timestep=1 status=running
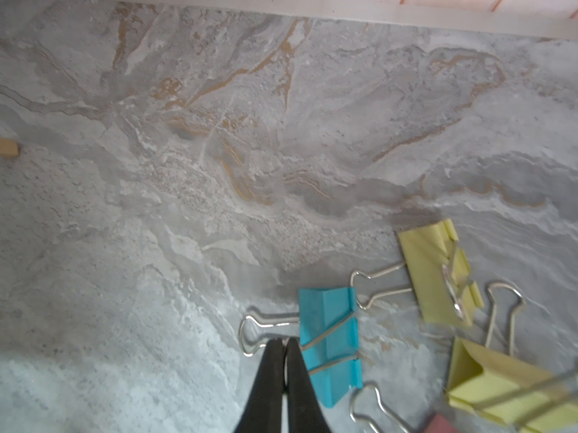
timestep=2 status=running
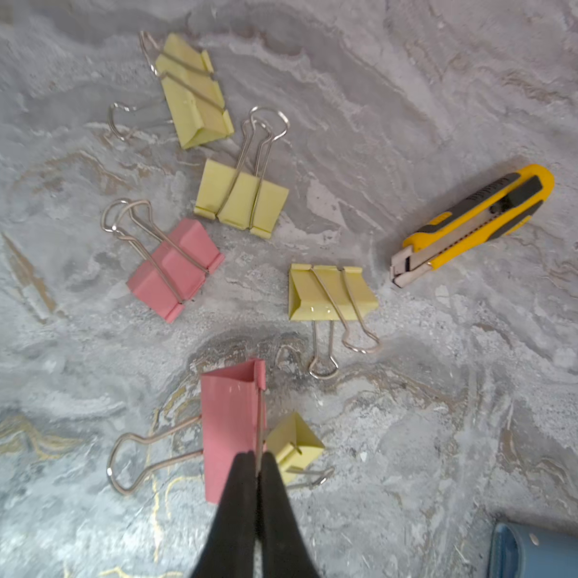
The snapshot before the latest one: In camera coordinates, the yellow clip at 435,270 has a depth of 13.7 cm.
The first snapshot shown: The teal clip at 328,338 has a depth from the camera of 13.4 cm.
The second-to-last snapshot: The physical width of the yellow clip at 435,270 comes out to 3.3 cm.
